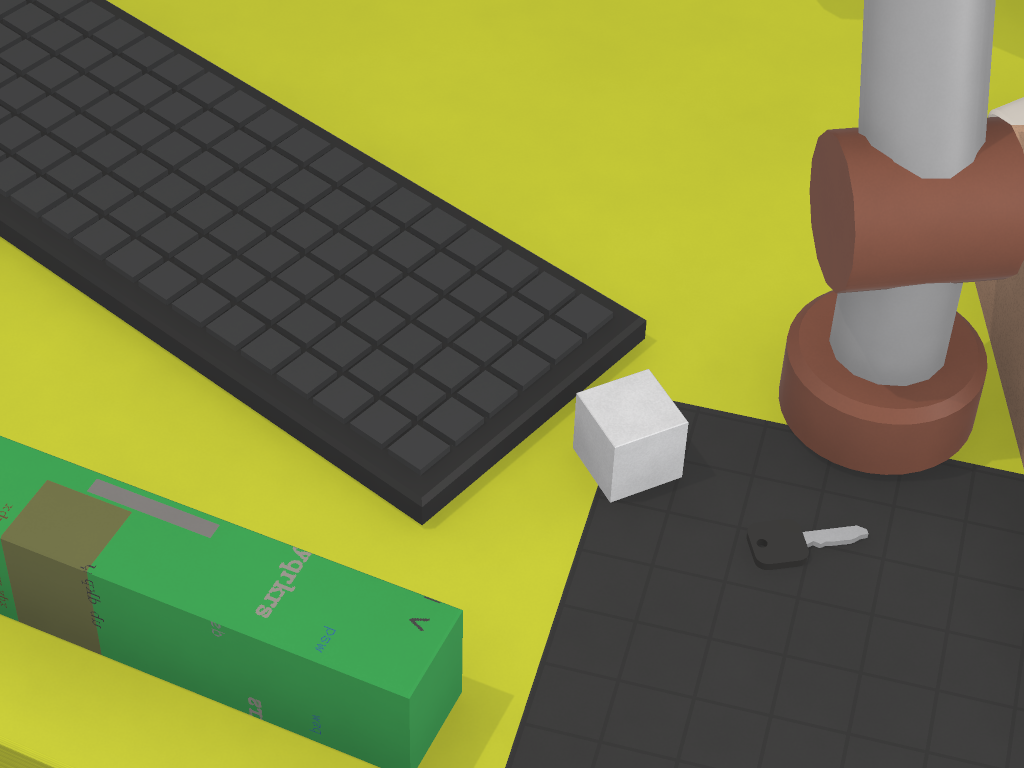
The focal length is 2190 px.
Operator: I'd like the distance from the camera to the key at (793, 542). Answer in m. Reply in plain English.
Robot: Looking through the camera, the key at (793, 542) is about 0.786 m away.
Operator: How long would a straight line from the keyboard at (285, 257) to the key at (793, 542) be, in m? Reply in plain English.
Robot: The distance separating the keyboard at (285, 257) and the key at (793, 542) is roughly 0.233 m.
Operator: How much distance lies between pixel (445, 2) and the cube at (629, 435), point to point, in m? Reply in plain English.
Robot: The cube at (629, 435) lies at a distance from pixel (445, 2) of about 0.313 m.
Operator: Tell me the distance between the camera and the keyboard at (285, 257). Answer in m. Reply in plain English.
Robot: The z-distance from the camera to the keyboard at (285, 257) is 0.866 m.
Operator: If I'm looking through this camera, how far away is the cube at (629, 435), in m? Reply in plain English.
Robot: The cube at (629, 435) appears at a camera distance of 0.784 m.
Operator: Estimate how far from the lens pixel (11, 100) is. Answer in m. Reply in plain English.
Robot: The estimated depth of pixel (11, 100) from the camera is 0.931 m.
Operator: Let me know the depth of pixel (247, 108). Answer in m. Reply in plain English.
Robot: From the viewpoint of this photo, pixel (247, 108) is 0.931 m away.
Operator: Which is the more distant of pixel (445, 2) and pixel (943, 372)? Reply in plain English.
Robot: Between pixel (445, 2) and pixel (943, 372), the greater distance from the camera belongs to pixel (445, 2).
